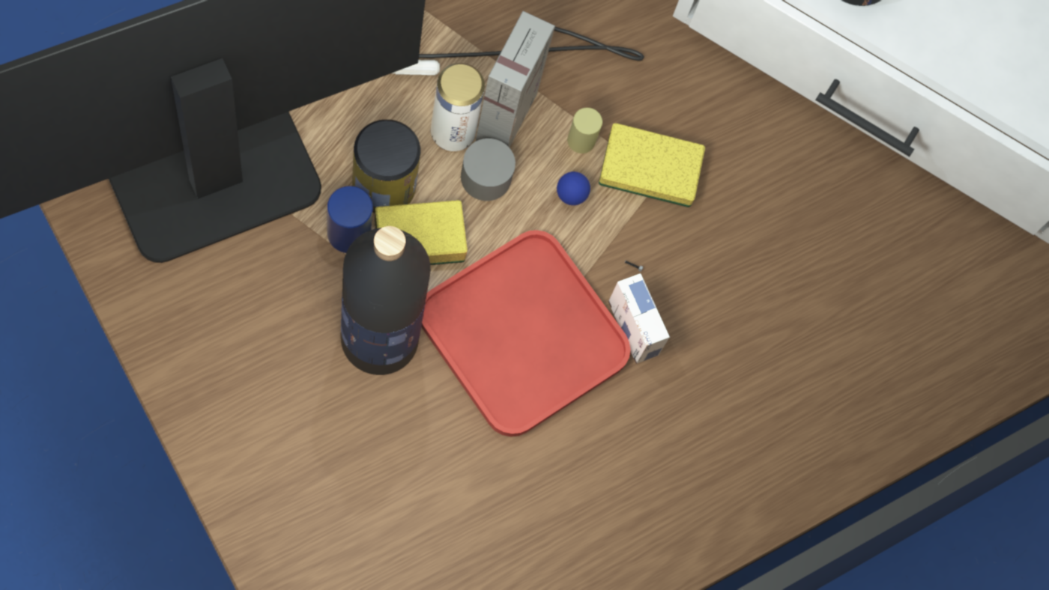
0.1 meters: is the tray wider than that? Yes or no? -> yes
What's the depth to the bottle, in m? Roughly is fine. -> Approximately 1.8 meters.
